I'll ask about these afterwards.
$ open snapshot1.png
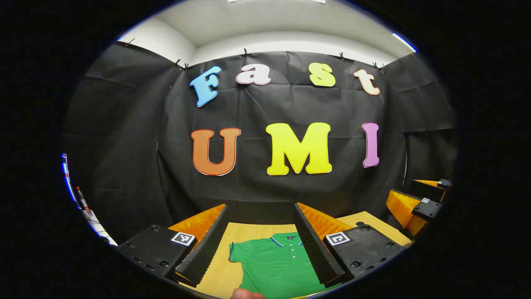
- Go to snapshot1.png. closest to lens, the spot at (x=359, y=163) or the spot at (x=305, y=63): The spot at (x=359, y=163).
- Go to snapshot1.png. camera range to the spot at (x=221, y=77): 74.1 cm.
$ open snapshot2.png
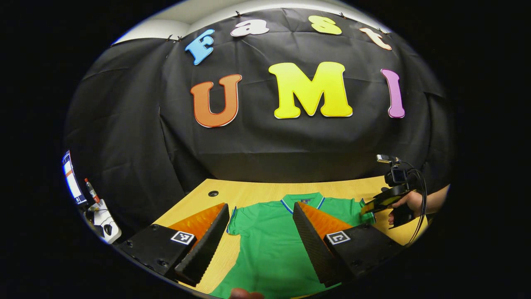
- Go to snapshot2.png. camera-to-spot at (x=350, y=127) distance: 47.7 cm.
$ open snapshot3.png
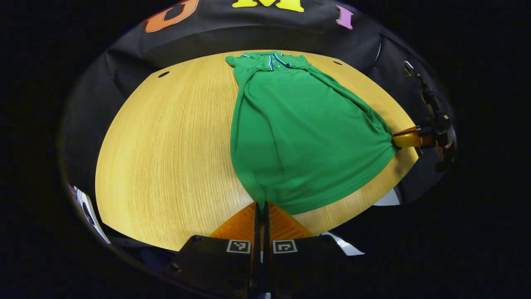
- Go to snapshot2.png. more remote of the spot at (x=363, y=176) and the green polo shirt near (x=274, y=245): The spot at (x=363, y=176).
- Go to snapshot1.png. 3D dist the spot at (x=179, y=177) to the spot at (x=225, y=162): 32.2 cm.
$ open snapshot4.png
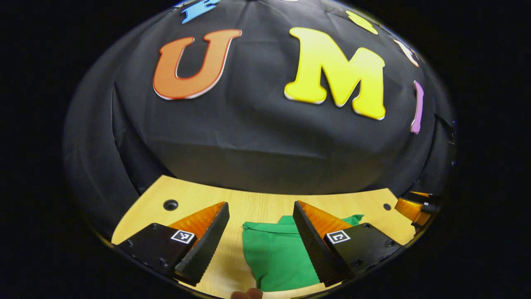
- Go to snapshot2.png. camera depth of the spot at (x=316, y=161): 55.7 cm.
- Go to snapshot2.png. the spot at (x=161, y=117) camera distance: 62.7 cm.
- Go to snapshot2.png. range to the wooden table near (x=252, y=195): 54.1 cm.
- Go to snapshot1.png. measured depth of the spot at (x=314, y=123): 65.3 cm.
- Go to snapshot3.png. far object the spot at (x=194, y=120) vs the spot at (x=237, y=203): The spot at (x=194, y=120).
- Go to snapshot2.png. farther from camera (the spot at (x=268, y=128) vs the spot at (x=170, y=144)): The spot at (x=170, y=144).
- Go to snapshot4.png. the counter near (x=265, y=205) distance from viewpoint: 37.1 cm.
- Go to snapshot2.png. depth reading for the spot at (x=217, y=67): 53.4 cm.
